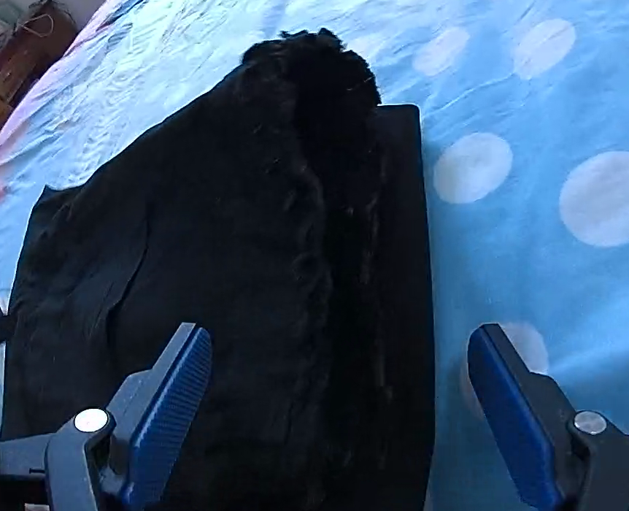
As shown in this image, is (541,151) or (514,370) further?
(541,151)

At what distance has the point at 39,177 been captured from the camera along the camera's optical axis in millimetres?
498

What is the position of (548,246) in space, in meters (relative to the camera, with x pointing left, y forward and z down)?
(-0.067, 0.118, -0.001)

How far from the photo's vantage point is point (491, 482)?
0.10 metres

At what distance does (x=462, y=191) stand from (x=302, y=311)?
7.1 cm

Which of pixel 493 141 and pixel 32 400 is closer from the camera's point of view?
pixel 493 141

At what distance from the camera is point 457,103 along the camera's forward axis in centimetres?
16.9

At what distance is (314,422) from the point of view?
114 millimetres

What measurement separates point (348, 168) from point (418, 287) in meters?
0.04

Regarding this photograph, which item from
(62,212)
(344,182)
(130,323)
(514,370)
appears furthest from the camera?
(62,212)

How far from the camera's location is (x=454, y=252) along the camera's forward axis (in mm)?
142

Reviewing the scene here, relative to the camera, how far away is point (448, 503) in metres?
0.11

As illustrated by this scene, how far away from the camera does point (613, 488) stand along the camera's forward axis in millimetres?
53

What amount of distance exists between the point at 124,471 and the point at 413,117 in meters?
0.15

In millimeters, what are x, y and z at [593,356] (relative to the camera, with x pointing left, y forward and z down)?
(-69, 95, 27)

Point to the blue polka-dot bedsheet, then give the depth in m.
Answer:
[588, 59], 0.129 m

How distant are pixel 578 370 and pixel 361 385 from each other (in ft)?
0.20

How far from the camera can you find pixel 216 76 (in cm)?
32.8
